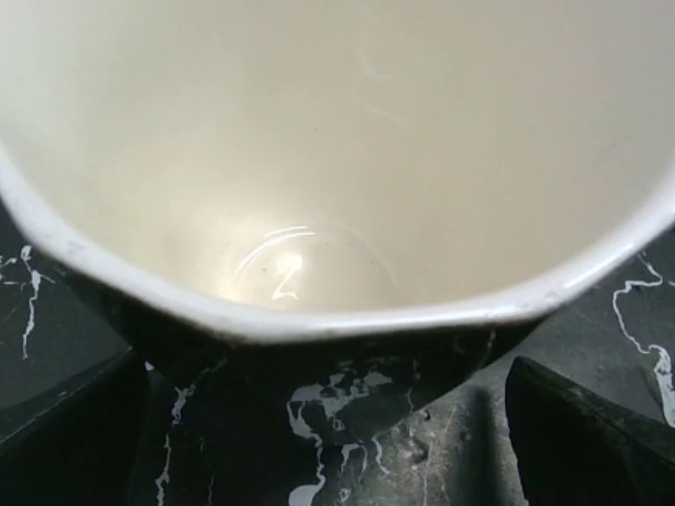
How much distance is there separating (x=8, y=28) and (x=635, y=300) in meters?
0.167

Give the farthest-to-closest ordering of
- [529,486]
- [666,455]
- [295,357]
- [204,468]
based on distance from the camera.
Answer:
1. [204,468]
2. [529,486]
3. [666,455]
4. [295,357]

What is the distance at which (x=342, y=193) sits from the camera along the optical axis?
0.148m

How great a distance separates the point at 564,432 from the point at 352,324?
3.05 inches

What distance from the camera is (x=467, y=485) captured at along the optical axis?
149 millimetres

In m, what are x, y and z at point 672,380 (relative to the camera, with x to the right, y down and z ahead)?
(0.092, 0.035, 0.164)

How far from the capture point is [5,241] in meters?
0.172

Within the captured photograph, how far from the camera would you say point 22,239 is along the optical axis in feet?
0.564

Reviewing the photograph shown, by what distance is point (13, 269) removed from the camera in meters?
0.168

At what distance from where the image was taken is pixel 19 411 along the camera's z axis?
0.333 ft

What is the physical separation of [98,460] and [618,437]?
0.095m

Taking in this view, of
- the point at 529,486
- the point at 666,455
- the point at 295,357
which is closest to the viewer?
the point at 295,357

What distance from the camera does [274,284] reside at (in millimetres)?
152

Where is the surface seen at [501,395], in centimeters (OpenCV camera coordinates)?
(4.4, 3.8, 16.0)

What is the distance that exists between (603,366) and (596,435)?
77 millimetres

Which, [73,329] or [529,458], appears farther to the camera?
[73,329]

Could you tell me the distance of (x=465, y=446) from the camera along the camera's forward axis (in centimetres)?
15.3

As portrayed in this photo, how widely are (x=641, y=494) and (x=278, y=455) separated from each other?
9.1 cm

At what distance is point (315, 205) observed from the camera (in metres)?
0.152

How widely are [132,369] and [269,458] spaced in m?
0.041

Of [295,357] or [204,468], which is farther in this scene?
[204,468]

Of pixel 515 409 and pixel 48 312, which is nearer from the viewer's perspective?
pixel 515 409

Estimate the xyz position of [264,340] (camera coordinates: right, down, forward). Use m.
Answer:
(-0.006, 0.007, 0.048)
